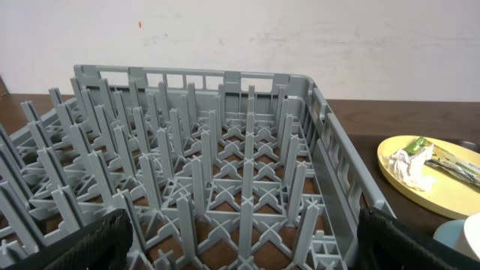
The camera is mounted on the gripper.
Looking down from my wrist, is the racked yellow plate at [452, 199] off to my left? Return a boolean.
false
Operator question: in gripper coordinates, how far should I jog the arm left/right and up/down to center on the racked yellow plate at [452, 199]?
right: 28.6 cm and down: 15.0 cm
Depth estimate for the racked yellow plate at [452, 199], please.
32.7 cm
